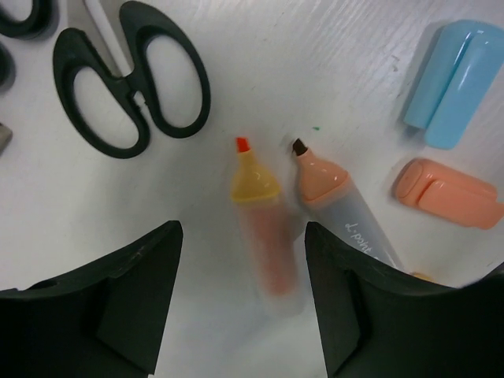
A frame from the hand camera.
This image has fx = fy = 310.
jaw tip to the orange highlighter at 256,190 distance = 2 centimetres
